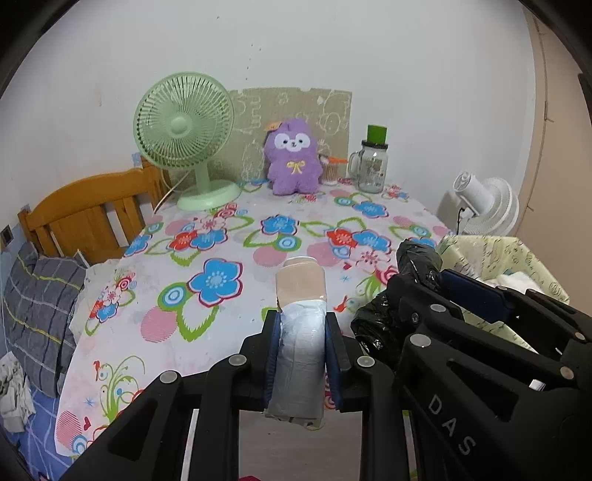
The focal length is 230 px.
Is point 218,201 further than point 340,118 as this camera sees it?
No

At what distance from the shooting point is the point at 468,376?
0.04 m

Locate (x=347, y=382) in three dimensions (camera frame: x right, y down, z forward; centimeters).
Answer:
(1.7, 4.2, 6.8)

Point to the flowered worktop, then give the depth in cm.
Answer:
(259, 237), 40.3 cm

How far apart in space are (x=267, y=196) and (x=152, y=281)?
0.35 m

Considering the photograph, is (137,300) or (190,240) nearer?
(137,300)

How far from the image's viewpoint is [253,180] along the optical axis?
0.66 metres

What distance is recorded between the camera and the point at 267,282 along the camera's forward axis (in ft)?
1.03

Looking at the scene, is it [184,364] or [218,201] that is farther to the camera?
[218,201]

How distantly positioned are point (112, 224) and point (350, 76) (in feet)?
3.09

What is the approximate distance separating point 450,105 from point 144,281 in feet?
3.37

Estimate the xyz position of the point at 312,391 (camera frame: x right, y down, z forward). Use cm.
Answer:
(0.6, 5.7, 8.6)

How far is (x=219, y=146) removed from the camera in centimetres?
41.8

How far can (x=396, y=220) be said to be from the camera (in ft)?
1.52

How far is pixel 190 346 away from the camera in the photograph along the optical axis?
22.6 cm

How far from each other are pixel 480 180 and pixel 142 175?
1.32 meters

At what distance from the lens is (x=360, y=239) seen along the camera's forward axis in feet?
1.31

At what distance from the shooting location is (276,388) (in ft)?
0.28
